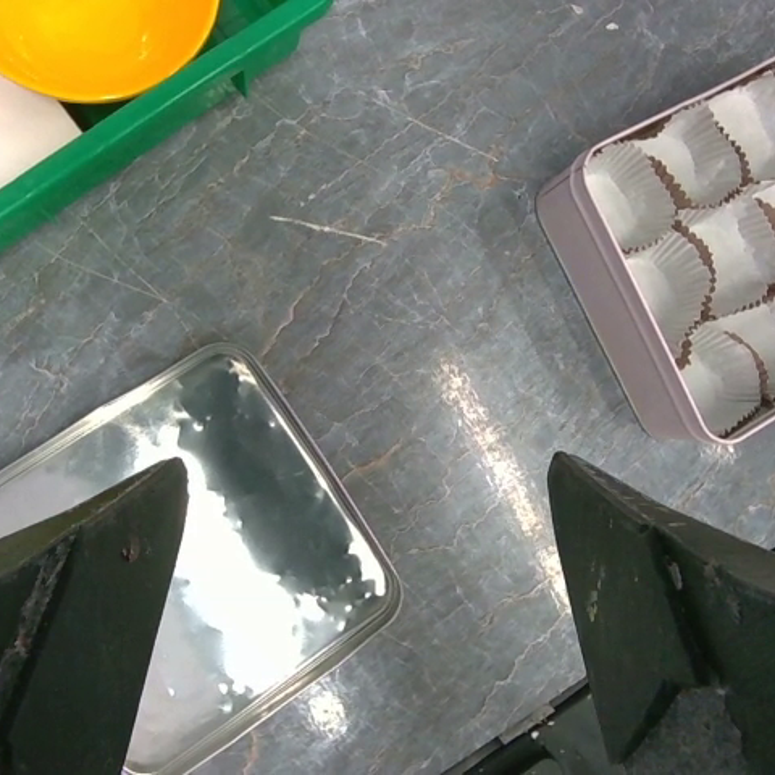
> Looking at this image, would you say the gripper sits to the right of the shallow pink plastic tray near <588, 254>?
No.
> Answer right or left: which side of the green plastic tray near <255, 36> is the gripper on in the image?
Right.
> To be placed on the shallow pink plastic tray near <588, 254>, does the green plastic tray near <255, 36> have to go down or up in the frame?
Down.
